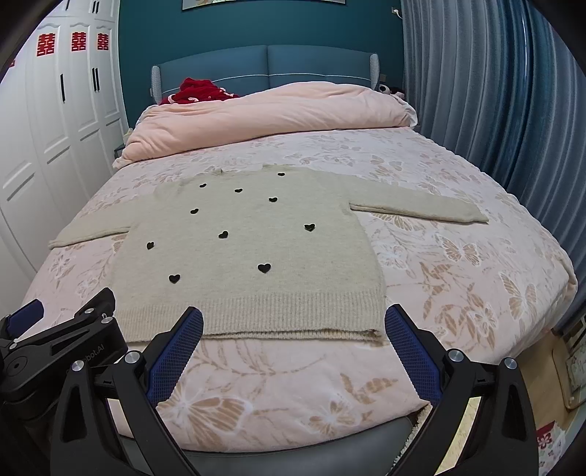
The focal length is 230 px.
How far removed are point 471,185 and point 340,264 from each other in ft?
2.362

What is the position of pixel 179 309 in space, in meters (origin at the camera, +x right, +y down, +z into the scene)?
(-0.167, 0.091, 0.291)

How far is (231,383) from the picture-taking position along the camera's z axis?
0.224 metres

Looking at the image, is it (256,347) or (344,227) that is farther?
(344,227)

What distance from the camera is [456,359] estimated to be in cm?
6.2

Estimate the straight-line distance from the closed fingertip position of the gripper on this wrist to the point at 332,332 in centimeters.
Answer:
16.7

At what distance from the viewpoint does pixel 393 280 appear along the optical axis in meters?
0.338

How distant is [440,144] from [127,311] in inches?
82.14

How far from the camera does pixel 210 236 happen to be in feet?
1.362

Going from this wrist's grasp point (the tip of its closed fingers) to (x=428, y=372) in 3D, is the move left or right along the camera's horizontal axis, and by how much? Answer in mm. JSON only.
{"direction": "right", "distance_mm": 50}

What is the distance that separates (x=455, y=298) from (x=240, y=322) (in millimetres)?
335

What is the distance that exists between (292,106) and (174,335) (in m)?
1.204

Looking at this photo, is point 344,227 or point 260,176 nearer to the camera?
point 344,227

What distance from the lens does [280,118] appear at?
97.0cm

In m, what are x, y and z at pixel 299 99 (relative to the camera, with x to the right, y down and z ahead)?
(0.030, -0.852, 1.116)

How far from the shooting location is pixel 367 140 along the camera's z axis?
97.3cm

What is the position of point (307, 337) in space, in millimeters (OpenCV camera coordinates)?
(16, 114, 269)

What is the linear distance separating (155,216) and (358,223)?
0.470 meters

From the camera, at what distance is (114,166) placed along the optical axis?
0.833 m

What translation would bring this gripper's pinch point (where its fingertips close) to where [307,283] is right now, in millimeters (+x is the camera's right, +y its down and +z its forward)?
(18, 18, 199)

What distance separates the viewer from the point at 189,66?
49.57 inches

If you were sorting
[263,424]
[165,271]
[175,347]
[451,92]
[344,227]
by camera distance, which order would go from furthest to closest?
[451,92] > [344,227] > [165,271] > [263,424] > [175,347]

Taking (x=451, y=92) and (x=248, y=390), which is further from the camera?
(x=451, y=92)

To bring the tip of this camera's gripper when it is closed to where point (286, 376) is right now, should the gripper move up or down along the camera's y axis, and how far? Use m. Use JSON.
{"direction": "down", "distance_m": 0.115}

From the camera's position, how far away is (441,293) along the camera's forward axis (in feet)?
1.009

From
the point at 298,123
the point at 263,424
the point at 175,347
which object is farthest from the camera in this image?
the point at 298,123

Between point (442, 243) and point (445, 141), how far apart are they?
61.05 inches
